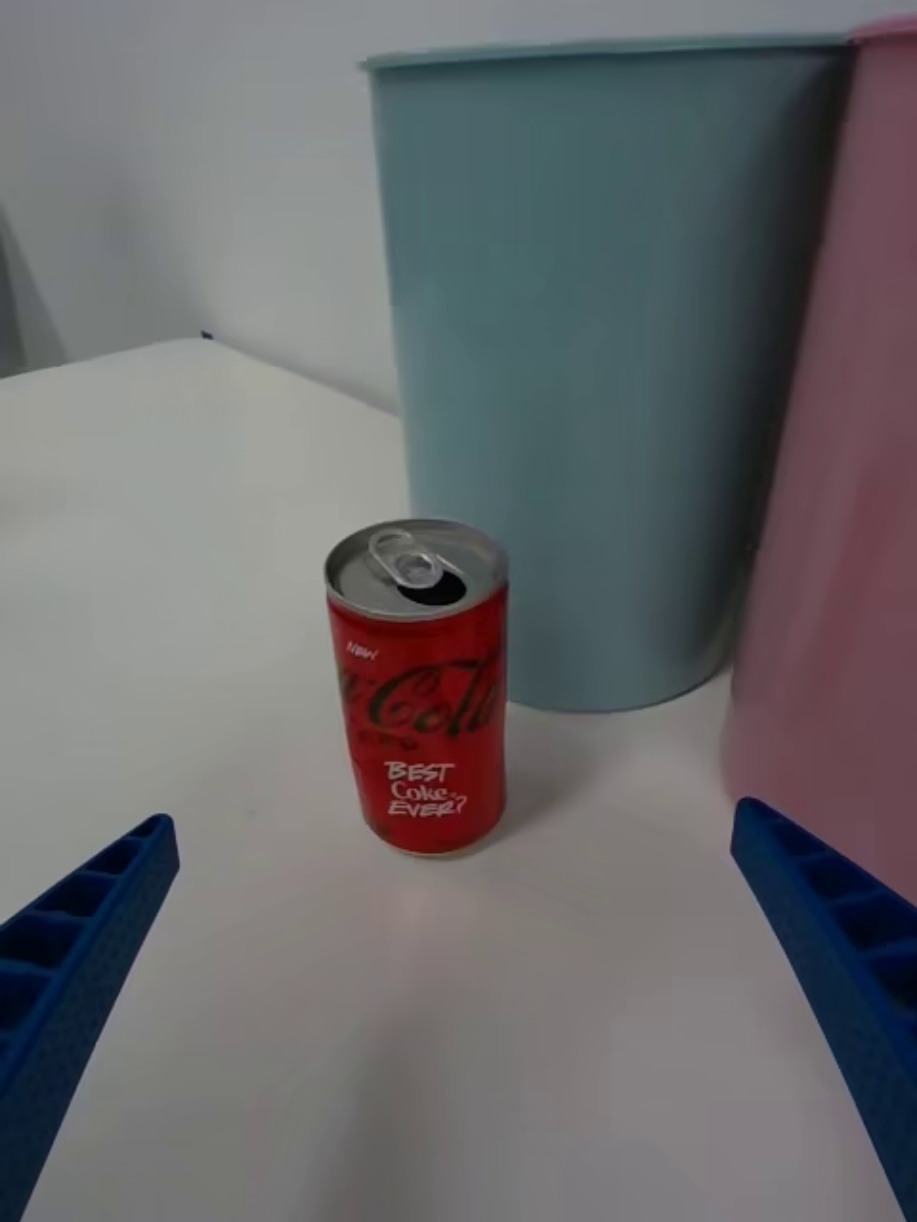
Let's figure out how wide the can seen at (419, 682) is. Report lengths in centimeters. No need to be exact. 5 cm.
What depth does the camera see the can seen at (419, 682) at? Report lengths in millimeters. 206 mm.
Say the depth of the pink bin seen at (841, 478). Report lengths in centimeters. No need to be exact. 18 cm.
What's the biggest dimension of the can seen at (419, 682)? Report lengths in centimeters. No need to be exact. 11 cm.
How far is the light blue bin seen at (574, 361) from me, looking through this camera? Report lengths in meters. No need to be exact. 0.22 m.
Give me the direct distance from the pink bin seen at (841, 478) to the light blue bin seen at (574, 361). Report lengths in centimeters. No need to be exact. 8 cm.
